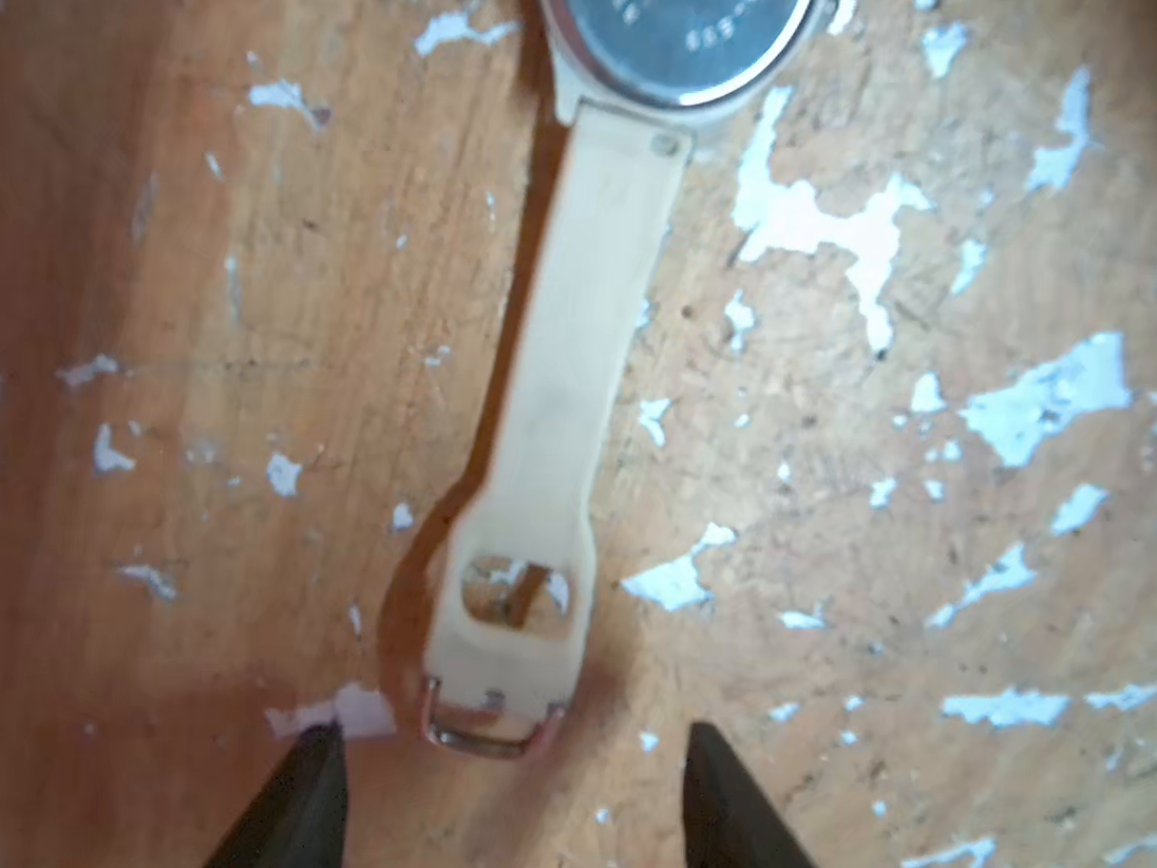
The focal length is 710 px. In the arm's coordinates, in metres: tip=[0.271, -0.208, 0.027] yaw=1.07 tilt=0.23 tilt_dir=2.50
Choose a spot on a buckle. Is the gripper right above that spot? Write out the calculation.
Buckle: at (489, 743)
Spot straight below the gripper: (507, 700)
Gap right in the picture ≈ -0.003 m
Gap up in the picture ≈ -0.007 m
Picture right, in the arm's axes = (cos(yaw), sin(yaw)) = (cos(1.07), sin(1.07)) = (0.480, 0.877)
Picture up, in the arm's axes = (-sin(yaw), cos(yaw)) = (-0.877, 0.480)
Move = gap right × picture right + gap up × picture up = -0.003 × (0.480, 0.877) + (-0.007) × (-0.877, 0.480) = (0.005, -0.006) m
Target = tip + move = (0.271, -0.208) + (0.005, -0.006) = (0.276, -0.214) m
Distance to move = √(0.005² + (-0.006)²) = 0.008 m
Lined up (within 0.02 m)? 0.008 < 0.02, so yes
